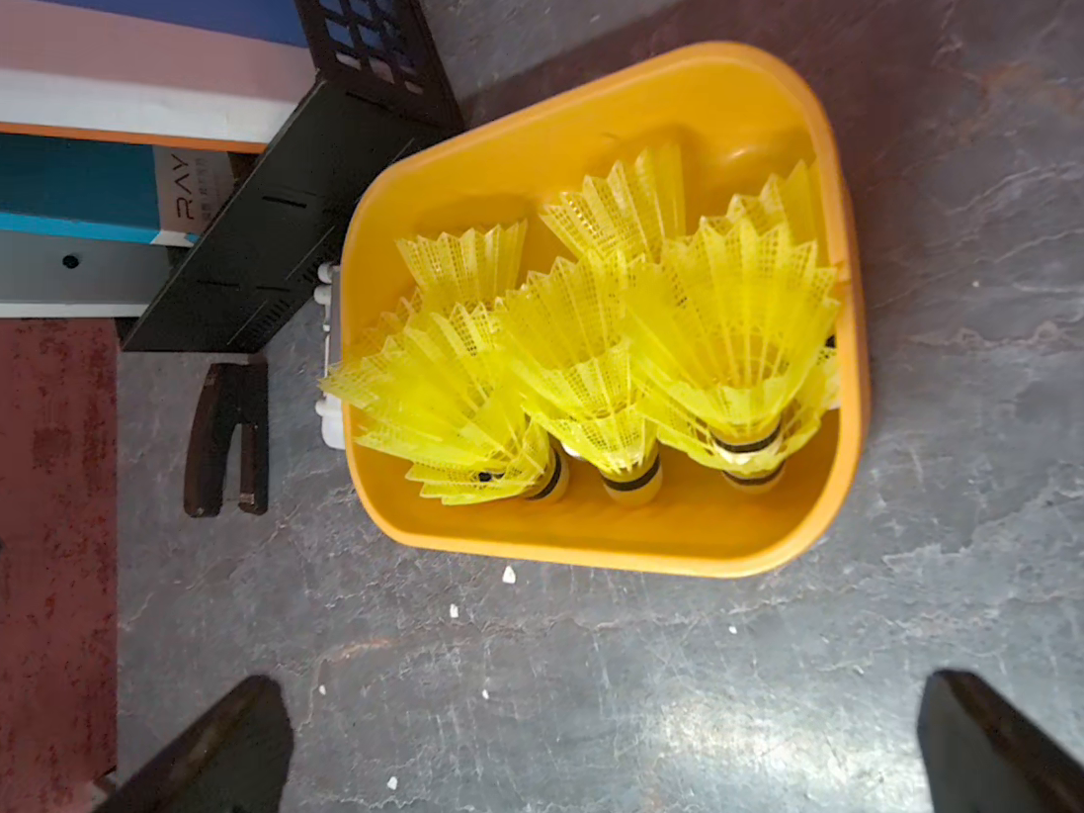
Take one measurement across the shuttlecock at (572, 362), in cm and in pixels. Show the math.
Actual size: about 7.6 cm
Edges: (551, 270), (598, 470)
Size in the image = sqrt((598 - 551)^2 + (470 - 270)^2) = 205 px
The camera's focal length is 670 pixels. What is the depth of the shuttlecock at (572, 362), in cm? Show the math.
Depth = focal length * actual size / size in the image = 670 * 7.6 / 205 = 24.8 cm
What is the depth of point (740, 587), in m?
0.279
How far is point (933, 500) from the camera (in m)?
0.238
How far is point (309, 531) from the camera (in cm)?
45.6
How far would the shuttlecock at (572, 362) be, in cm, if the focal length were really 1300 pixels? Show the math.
Depth = focal length * actual size / size in the image = 1300 * 7.6 / 205 = 48.2 cm
